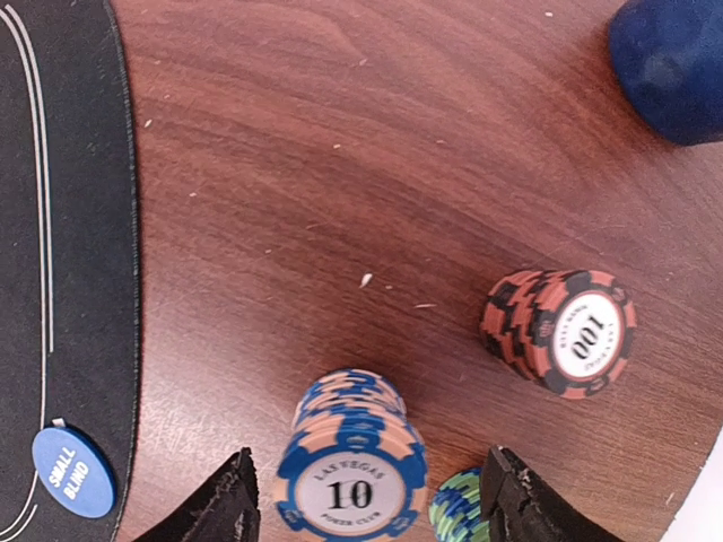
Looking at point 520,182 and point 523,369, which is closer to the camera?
point 523,369

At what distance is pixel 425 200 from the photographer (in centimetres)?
13.7

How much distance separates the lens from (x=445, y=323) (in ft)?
0.455

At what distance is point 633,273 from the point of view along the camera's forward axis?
14.5 cm

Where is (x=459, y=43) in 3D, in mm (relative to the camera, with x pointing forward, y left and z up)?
(137, -38, 93)

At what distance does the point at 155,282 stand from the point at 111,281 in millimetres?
20

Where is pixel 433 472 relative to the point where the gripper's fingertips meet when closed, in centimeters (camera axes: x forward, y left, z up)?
(4.8, -2.5, -2.9)

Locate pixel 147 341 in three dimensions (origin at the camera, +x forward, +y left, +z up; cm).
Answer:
(13.0, 8.5, -2.8)

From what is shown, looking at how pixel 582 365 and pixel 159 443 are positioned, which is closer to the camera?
pixel 582 365

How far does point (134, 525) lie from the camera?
130 millimetres

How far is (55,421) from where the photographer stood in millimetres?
124

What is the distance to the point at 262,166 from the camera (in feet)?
0.433

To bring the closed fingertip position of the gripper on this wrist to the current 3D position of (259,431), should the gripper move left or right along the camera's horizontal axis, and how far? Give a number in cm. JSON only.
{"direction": "left", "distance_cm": 4.3}

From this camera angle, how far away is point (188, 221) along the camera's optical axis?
0.130 m

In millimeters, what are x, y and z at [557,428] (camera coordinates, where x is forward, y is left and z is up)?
(144, -84, -70)

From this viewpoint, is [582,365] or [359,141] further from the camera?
[359,141]

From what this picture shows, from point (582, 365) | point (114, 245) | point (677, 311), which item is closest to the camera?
point (582, 365)

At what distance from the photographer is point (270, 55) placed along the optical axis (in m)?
0.131

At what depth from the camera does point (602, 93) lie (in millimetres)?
143

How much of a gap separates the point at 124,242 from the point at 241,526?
0.354ft

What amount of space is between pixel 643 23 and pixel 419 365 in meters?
0.174

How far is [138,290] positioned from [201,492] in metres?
0.090

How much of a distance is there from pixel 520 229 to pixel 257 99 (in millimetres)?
112

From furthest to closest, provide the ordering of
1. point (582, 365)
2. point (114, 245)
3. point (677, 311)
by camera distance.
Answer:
point (677, 311)
point (114, 245)
point (582, 365)

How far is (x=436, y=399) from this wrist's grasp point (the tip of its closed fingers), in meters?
0.053

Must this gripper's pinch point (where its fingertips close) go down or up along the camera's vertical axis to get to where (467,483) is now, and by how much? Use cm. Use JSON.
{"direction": "down", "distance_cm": 3.0}

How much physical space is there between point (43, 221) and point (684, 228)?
30.0 centimetres
